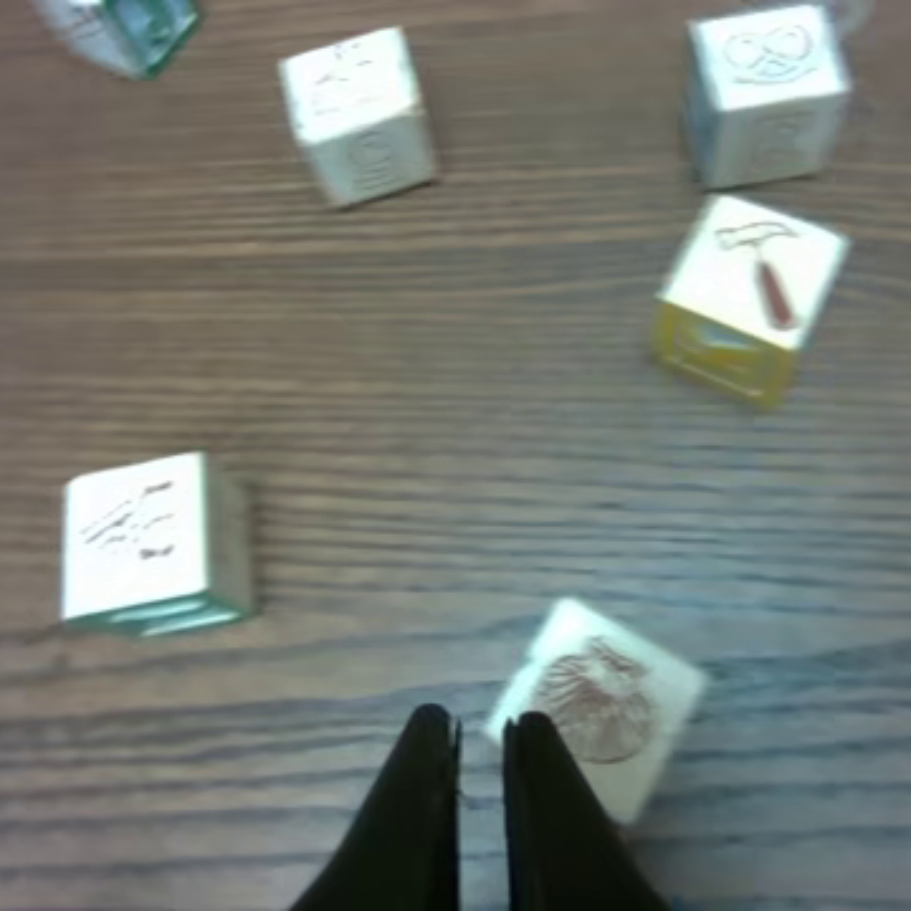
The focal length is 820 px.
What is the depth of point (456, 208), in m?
0.222
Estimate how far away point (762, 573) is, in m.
0.179
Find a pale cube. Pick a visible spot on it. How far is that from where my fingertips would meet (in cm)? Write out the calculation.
Where the fingertips would meet: pixel (502, 754), depth ≈ 9.5 cm
Pale cube: pixel (355, 110), depth ≈ 19.8 cm
Ahead = object depth - fingertip depth = 19.8 - 9.5 = 10.3 cm
Right of the fingertips ≈ -3.6 cm
Down from the fingertips ≈ -11.8 cm
Straight-line distance = sqrt(ahead^2 + right^2 + down^2) = sqrt(10.3^2 + (-3.6)^2 + (-11.8)^2) = 16.1 cm
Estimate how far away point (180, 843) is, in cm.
17.3
